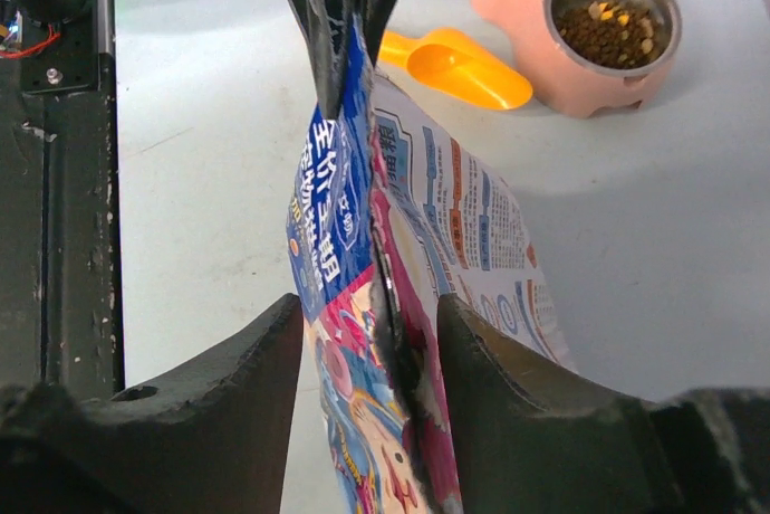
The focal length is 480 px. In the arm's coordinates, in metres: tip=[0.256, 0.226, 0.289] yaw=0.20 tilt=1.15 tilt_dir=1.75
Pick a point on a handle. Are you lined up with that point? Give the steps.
Handle: pixel (396, 47)
Going straight down, the gripper lands at: (367, 307)
Error right in the picture ≈ 0.036 m
Error up in the picture ≈ 0.282 m
Picture right, in the arm's axes = (cos(yaw), sin(yaw)) = (cos(0.20), sin(0.20)) = (0.980, 0.199)
Picture up, in the arm's axes = (-sin(yaw), cos(yaw)) = (-0.199, 0.980)
Move = error right × picture right + error up × picture up = 0.036 × (0.980, 0.199) + 0.282 × (-0.199, 0.980) = (-0.021, 0.284) m
New position = tip + move = (0.256, 0.226) + (-0.021, 0.284) = (0.235, 0.510) m
Distance to move = √((-0.021)² + 0.284²) = 0.285 m
Lined up (within 0.02 m)? 0.285 ≥ 0.02, so no
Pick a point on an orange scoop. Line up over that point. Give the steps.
Orange scoop: pixel (443, 58)
Going straight down, the gripper lands at: (367, 307)
Error right in the picture ≈ 0.081 m
Error up in the picture ≈ 0.271 m
Picture right, in the arm's axes = (cos(yaw), sin(yaw)) = (cos(0.20), sin(0.20)) = (0.980, 0.199)
Picture up, in the arm's axes = (-sin(yaw), cos(yaw)) = (-0.199, 0.980)
Move = error right × picture right + error up × picture up = 0.081 × (0.980, 0.199) + 0.271 × (-0.199, 0.980) = (0.025, 0.282) m
New position = tip + move = (0.256, 0.226) + (0.025, 0.282) = (0.281, 0.508) m
Distance to move = √(0.025² + 0.282²) = 0.283 m
Lined up before the move (within 0.02 m)? 0.283 ≥ 0.02, so no
